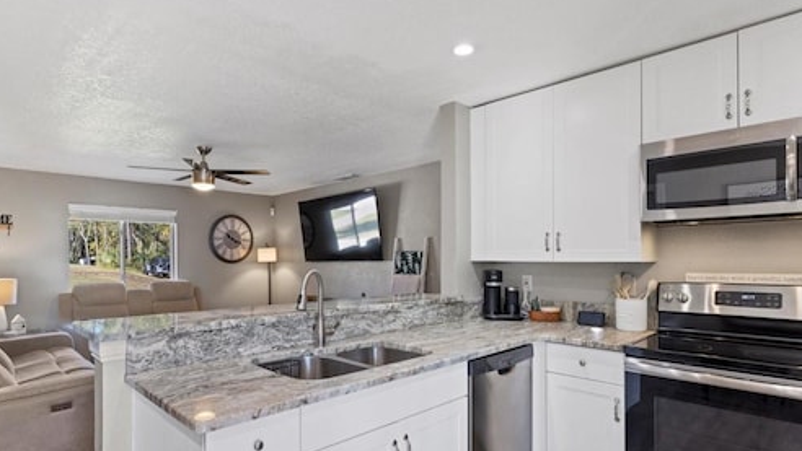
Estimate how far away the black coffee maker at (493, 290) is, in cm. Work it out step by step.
Endpoints: (493, 269), (492, 317)
Actual span ≈ 34.6 cm
Apparent span = √((493 - 492)² + (317 - 269)²) = 48 px
Focal length ≈ 460 px
Depth = focal length × actual span / apparent span = 460 × 34.6 / 48 = 331.6 cm
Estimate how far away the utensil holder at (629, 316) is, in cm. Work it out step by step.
Endpoints: (631, 298), (631, 331)
Actual span ≈ 19.5 cm
Apparent span = 331 - 298 = 33 px
Depth = focal length × actual span / apparent span = 460 × 19.5 / 33 = 271.8 cm
